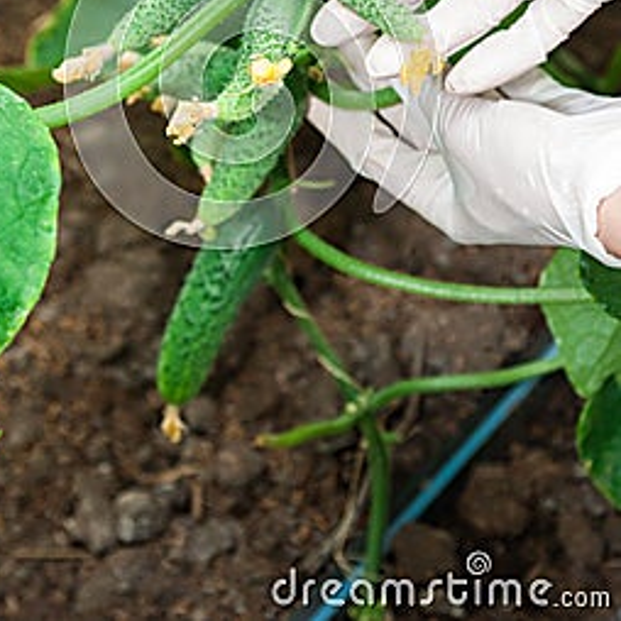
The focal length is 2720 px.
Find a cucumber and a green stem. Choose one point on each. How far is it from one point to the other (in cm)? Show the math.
Cucumber: pixel (209, 309), depth ≈ 103.7 cm
Green stem: pixel (404, 392), depth ≈ 111.3 cm
Difference across the image ≈ 8.9 cm
Depth difference = 111.3 − 103.7 = 7.6 cm
Distance = √(difference across the image² + depth difference²) = √(8.9² + 7.6²) = 11.7 cm
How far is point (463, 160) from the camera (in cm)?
102.0
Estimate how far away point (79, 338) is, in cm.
121.9
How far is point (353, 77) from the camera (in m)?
1.018
